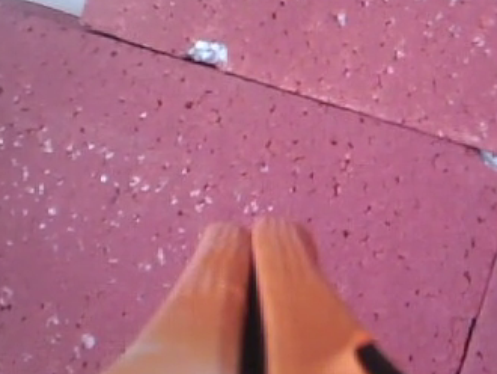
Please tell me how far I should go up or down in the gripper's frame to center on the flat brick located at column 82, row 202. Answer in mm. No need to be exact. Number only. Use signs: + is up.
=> -36
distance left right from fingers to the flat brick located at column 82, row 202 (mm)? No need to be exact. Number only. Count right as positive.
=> -49
